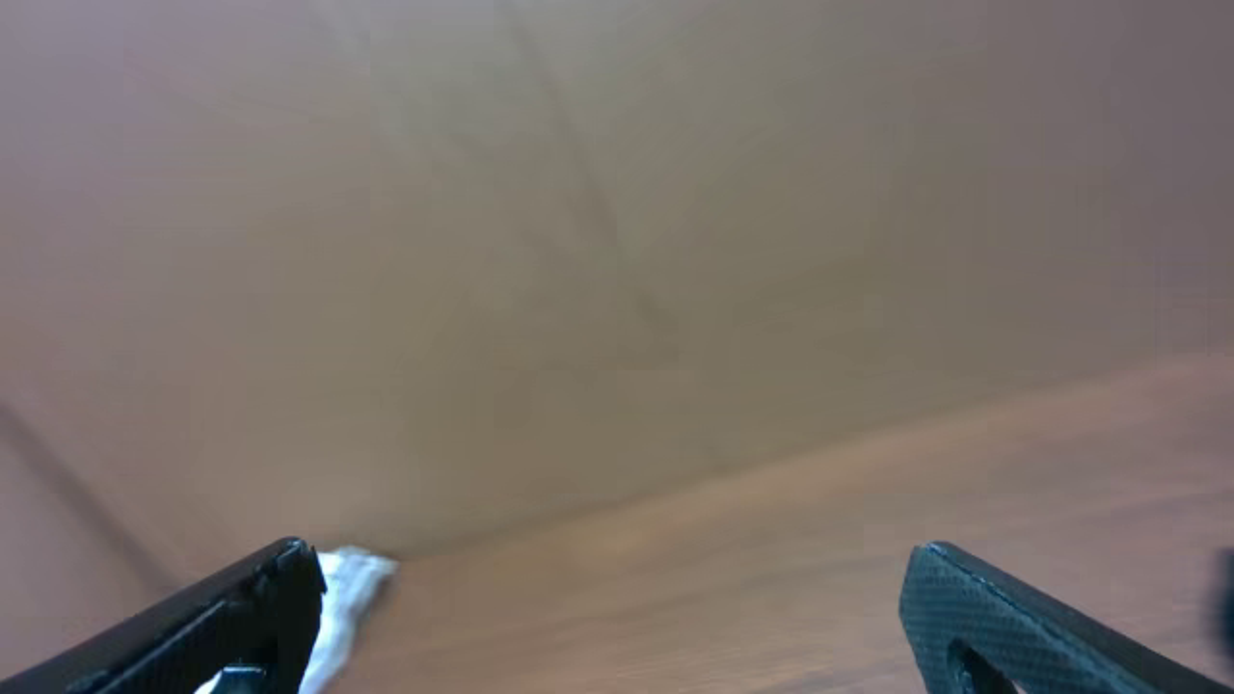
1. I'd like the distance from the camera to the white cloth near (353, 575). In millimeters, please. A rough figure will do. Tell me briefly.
Close to 739 mm.
